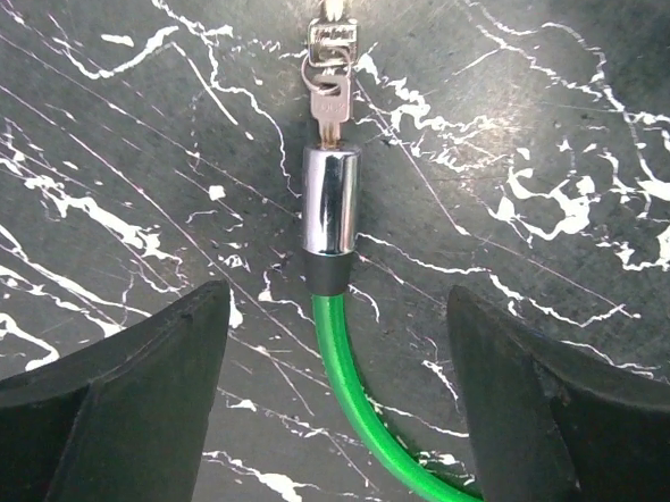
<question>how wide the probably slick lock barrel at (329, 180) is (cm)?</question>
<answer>2.0 cm, roughly.</answer>
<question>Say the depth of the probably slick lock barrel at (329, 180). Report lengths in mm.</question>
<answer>178 mm or so.</answer>
